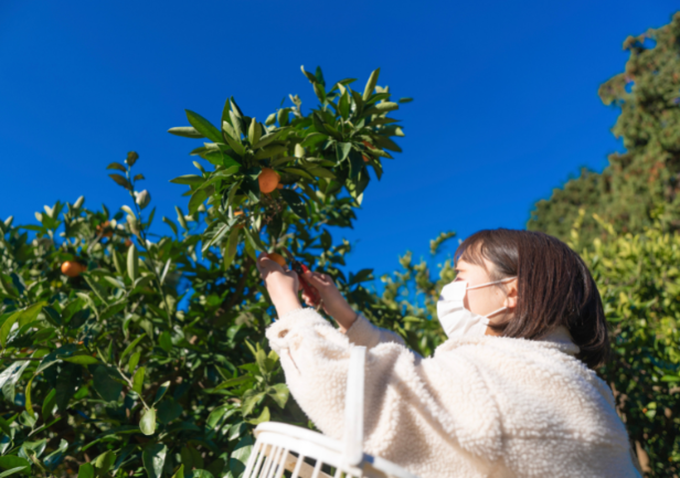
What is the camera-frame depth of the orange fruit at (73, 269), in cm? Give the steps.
Edges: (60, 268), (86, 268)
True size across the line of sight ~ 10.0 cm
Size in pixels = 86 - 60 = 26 px
Focal length ~ 430 px
Depth = focal length * true size / size in pixels = 430 * 10.0 / 26 = 165.4 cm
